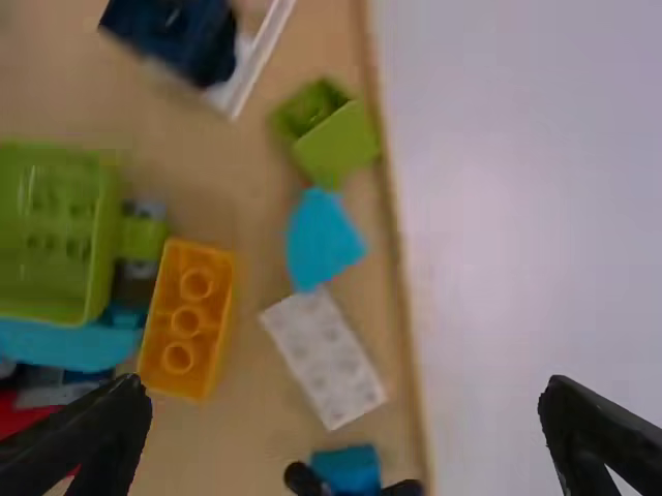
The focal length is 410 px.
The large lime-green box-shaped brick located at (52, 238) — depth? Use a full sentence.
By my estimate, the large lime-green box-shaped brick located at (52, 238) is 6.1in from the camera.

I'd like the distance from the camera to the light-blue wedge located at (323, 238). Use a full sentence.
The distance between the lens and the light-blue wedge located at (323, 238) is 6.4in.

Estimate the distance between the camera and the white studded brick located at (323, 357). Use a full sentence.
The camera is separated from the white studded brick located at (323, 357) by 7.4in.

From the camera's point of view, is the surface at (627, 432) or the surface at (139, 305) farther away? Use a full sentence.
Comparing the surface at (139, 305) with the surface at (627, 432), the object at greater depth is the surface at (139, 305).

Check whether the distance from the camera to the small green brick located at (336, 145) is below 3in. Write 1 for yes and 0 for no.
0

